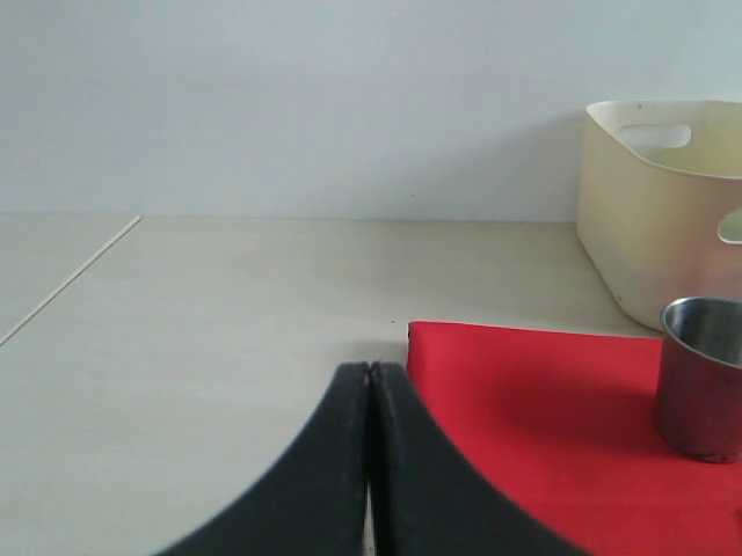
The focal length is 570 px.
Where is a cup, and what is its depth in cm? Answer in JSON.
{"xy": [699, 387], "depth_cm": 33.4}
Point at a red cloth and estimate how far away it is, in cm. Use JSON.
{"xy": [547, 410], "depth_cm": 39.5}
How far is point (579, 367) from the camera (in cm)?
43.2
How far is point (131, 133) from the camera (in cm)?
68.8
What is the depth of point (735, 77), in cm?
60.1
